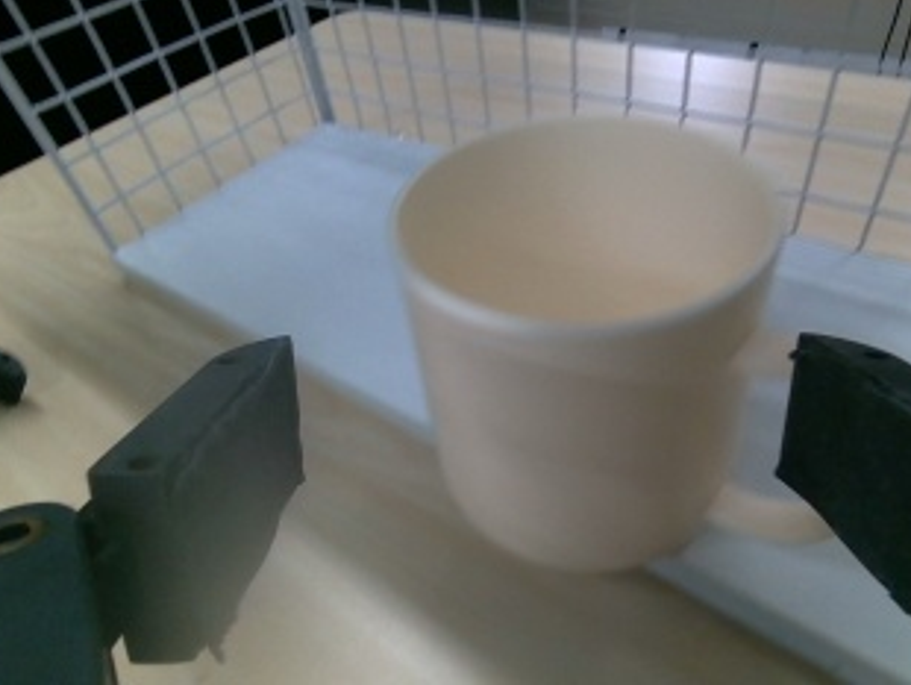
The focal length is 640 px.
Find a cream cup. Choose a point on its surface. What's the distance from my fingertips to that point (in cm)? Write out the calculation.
Where the fingertips would meet: at (533, 380), depth ~ 11.2 cm
Cream cup: at (589, 345), depth ~ 11.4 cm
Forward = object depth - fingertip depth = 11.4 - 11.2 = 0.2 cm
Right of the fingertips ~ 1.0 cm
Down from the fingertips ~ -0.6 cm
Distance = sqrt(forward**2 + right**2 + down**2) = sqrt(0.2**2 + 1.0**2 + (-0.6)**2) = 1.2 cm
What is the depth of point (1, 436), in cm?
25.6
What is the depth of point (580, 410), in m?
0.125
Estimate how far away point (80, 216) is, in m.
0.384
